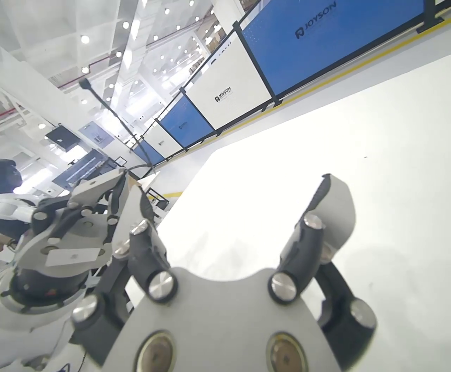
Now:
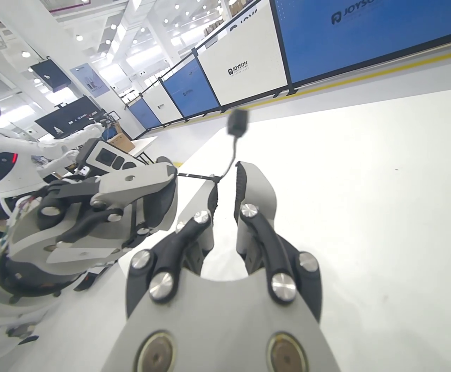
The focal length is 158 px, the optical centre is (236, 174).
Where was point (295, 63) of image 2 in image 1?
[274, 77]
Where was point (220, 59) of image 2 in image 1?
[206, 90]
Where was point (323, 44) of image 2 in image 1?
[296, 56]
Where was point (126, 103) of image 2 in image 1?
[130, 147]
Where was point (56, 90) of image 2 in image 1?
[68, 150]
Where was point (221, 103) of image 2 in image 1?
[215, 128]
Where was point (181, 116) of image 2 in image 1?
[181, 147]
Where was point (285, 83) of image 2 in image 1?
[269, 96]
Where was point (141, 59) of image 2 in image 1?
[138, 106]
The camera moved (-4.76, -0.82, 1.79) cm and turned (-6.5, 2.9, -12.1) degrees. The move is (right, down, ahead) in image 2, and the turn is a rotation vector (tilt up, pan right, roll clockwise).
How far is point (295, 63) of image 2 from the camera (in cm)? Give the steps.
In image 1: (274, 77)
Lens distortion: small
Corrected for the turn = (274, 77) rotated by (6.5, -2.9, 12.1) degrees = (291, 63)
Parallax in x = 291 - 295 = -4 px, too small to triangulate
Estimated depth ≈ 206.9 cm
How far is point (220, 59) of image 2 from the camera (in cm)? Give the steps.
In image 1: (206, 90)
Lens distortion: small
Corrected for the turn = (206, 90) rotated by (6.5, -2.9, 12.1) degrees = (217, 59)
Parallax in x = 217 - 220 = -3 px, too small to triangulate
Estimated depth ≈ 251.0 cm
